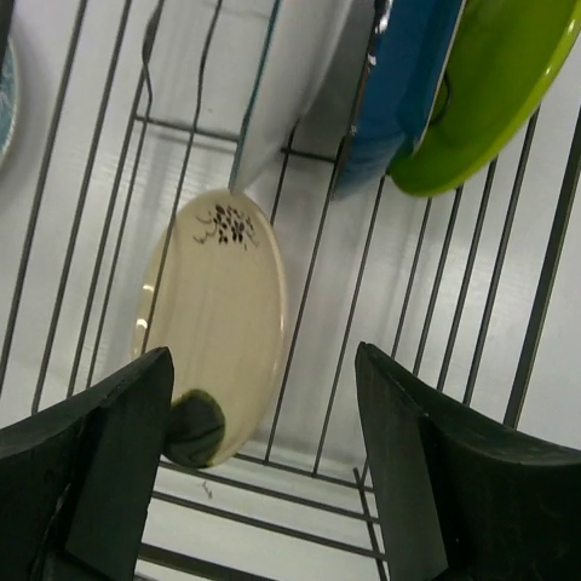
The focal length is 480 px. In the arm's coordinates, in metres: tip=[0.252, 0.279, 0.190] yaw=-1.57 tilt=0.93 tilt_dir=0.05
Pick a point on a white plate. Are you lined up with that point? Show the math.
White plate: pixel (306, 27)
Going straight down, the gripper lands at: (291, 337)
Error right in the picture ≈ 0.015 m
Error up in the picture ≈ 0.103 m
Picture right, in the arm's axes = (cos(yaw), sin(yaw)) = (cos(-1.57), sin(-1.57)) = (0.001, -1.000)
Picture up, in the arm's axes = (-sin(yaw), cos(yaw)) = (1.000, 0.001)
Move = error right · picture right + error up · picture up = 0.015 · (0.001, -1.000) + 0.103 · (1.000, 0.001) = (0.103, -0.015) m
New position = tip + move = (0.252, 0.279) + (0.103, -0.015) = (0.355, 0.264) m
Distance to move = √(0.103² + (-0.015)²) = 0.104 m
Lined up (within 0.02 m)? 0.104 ≥ 0.02, so no
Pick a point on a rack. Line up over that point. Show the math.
Rack: pixel (252, 472)
Going straight down, the gripper lands at: (291, 337)
Error right in the picture ≈ -0.027 m
Error up in the picture ≈ -0.089 m
Picture right, in the arm's axes = (cos(yaw), sin(yaw)) = (cos(-1.57), sin(-1.57)) = (0.001, -1.000)
Picture up, in the arm's axes = (-sin(yaw), cos(yaw)) = (1.000, 0.001)
Move = error right · picture right + error up · picture up = -0.027 · (0.001, -1.000) + (-0.089) · (1.000, 0.001) = (-0.089, 0.027) m
New position = tip + move = (0.252, 0.279) + (-0.089, 0.027) = (0.163, 0.306) m
Distance to move = √((-0.089)² + 0.027²) = 0.093 m
Lined up to begin with (within 0.02 m)? 0.093 ≥ 0.02, so no
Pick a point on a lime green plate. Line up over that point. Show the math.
Lime green plate: pixel (513, 42)
Going straight down, the gripper lands at: (291, 337)
Error right in the picture ≈ 0.103 m
Error up in the picture ≈ 0.130 m
Picture right, in the arm's axes = (cos(yaw), sin(yaw)) = (cos(-1.57), sin(-1.57)) = (0.001, -1.000)
Picture up, in the arm's axes = (-sin(yaw), cos(yaw)) = (1.000, 0.001)
Move = error right · picture right + error up · picture up = 0.103 · (0.001, -1.000) + 0.130 · (1.000, 0.001) = (0.130, -0.103) m
New position = tip + move = (0.252, 0.279) + (0.130, -0.103) = (0.382, 0.176) m
Distance to move = √(0.130² + (-0.103)²) = 0.166 m
Lined up to begin with (within 0.02 m)? 0.166 ≥ 0.02, so no
